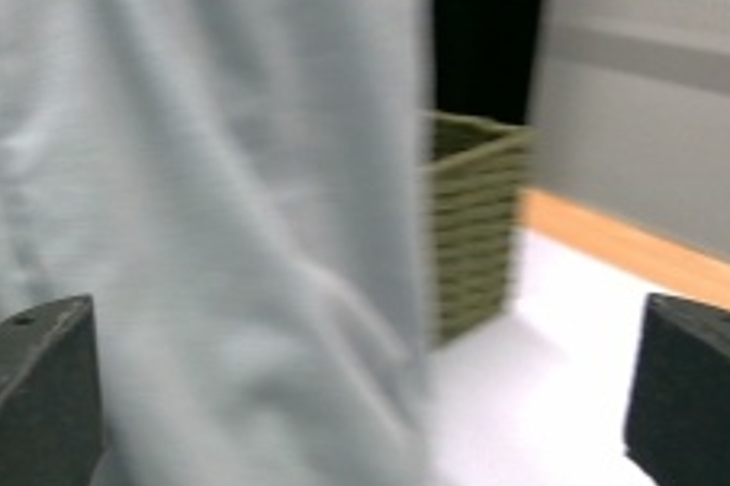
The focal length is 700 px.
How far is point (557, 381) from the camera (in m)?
0.39
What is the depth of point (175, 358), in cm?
19.6
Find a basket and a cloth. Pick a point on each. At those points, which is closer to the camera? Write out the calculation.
Basket: pixel (483, 149), depth ≈ 37.3 cm
Cloth: pixel (152, 56), depth ≈ 20.5 cm
Depths: 20.5 < 37.3
Answer: cloth
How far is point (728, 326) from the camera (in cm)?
8.6
